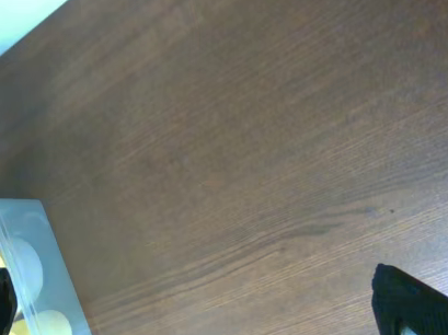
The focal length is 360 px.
[request] How far in front of the tool tip does the container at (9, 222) sit along the gripper's axis, ignoring sideways offset, in metres? Just the number.
[reply] 0.271
[request] Is the container to the gripper's left or to its right?
[reply] left
